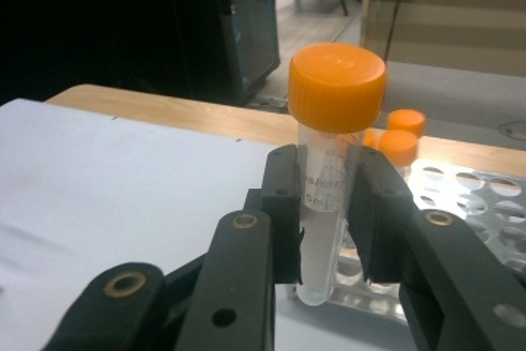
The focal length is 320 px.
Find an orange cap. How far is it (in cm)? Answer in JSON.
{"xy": [338, 72], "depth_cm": 6.5}
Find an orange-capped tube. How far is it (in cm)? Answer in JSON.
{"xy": [405, 120], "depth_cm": 18.2}
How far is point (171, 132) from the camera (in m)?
0.414
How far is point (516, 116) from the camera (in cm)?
166.2
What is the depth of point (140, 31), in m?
1.307
